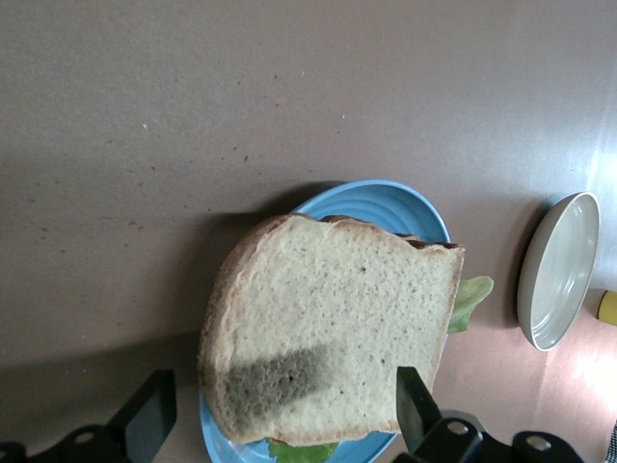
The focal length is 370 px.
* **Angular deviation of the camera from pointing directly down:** 40 degrees
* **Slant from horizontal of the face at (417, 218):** 51 degrees
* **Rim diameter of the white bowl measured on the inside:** 19.4 centimeters
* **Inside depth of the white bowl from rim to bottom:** 2.1 centimeters
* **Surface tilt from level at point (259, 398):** 10 degrees
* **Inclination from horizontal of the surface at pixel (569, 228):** 11 degrees
